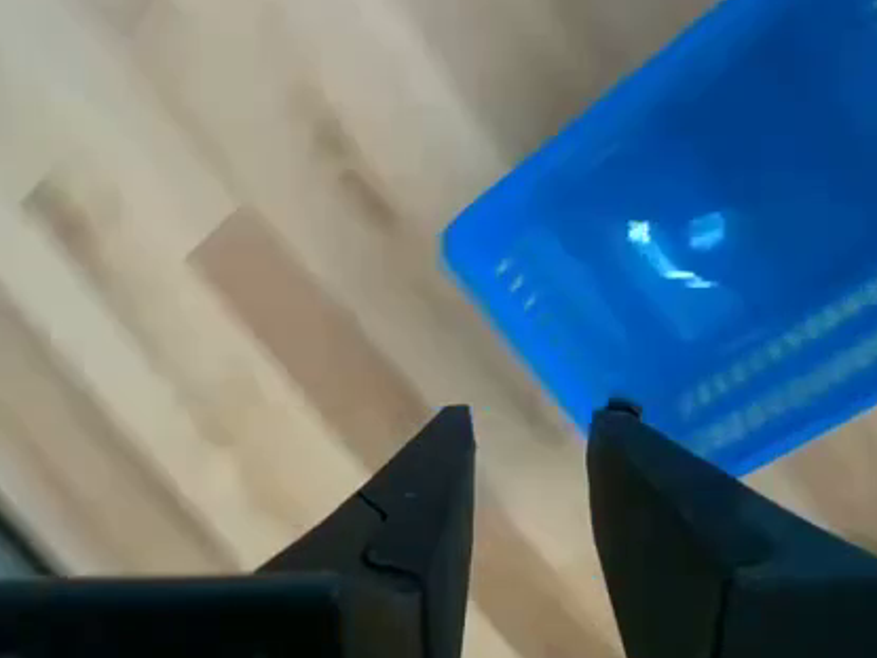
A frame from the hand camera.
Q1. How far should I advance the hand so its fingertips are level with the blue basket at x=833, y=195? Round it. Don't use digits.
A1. Fourteen centimetres

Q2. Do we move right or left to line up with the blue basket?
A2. Right

